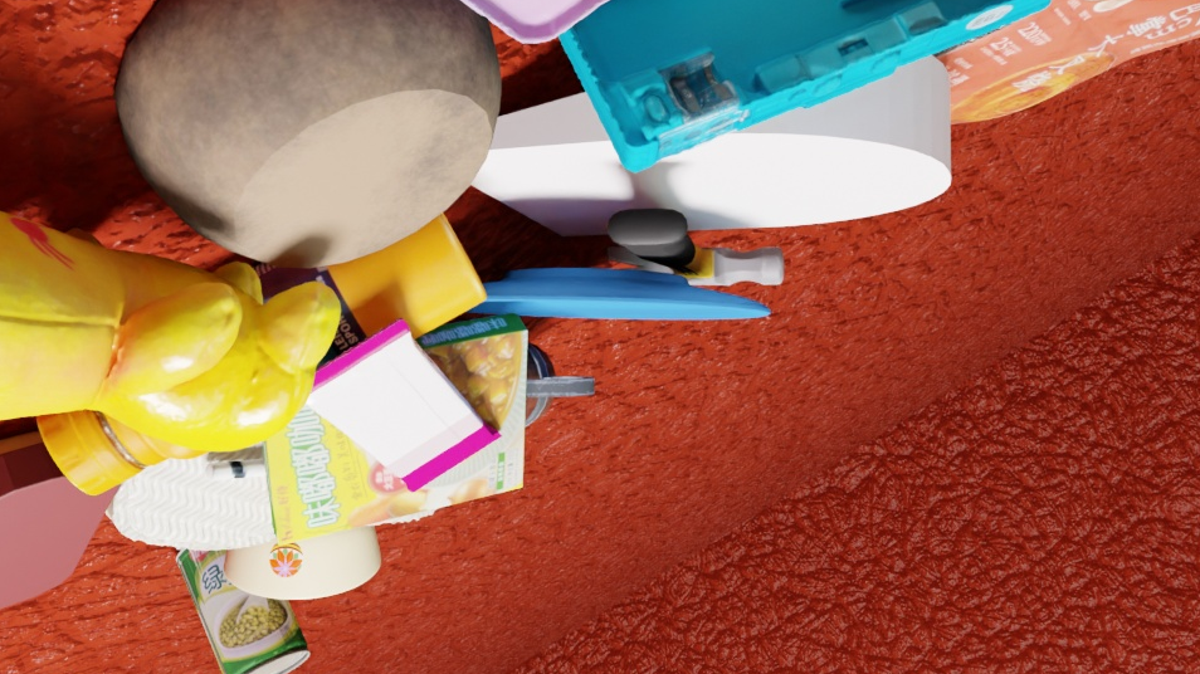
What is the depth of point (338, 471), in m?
0.724
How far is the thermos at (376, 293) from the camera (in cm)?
61.9
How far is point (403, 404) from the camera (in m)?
0.656
